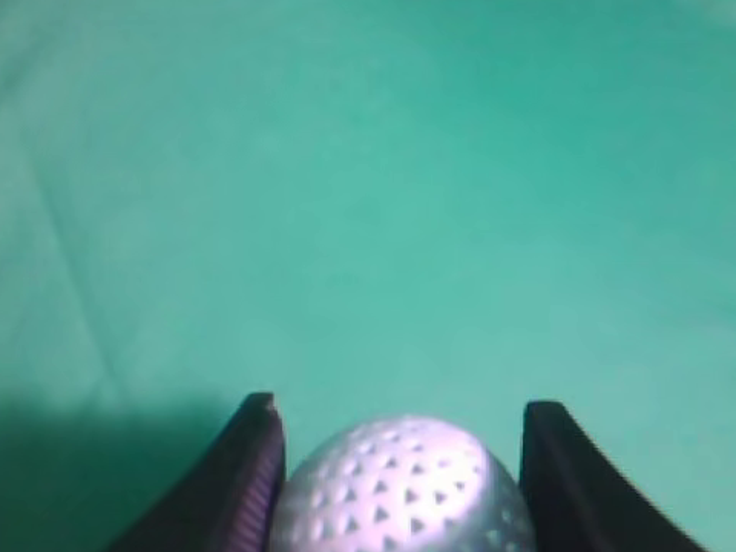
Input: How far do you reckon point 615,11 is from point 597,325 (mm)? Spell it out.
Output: one hundred sixty-nine millimetres
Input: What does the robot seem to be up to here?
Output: Gripping or holding a rounded object
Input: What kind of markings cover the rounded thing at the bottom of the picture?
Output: It is dotted with small dark, roughly triangular marks.
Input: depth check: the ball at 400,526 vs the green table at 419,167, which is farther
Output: the green table
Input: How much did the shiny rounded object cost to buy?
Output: I can't tell its price from the photo.
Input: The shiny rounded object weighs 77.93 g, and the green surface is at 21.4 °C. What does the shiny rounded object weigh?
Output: The shiny rounded object weighs 77.93 g.
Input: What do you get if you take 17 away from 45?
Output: Taking 17 away from 45 leaves 28.
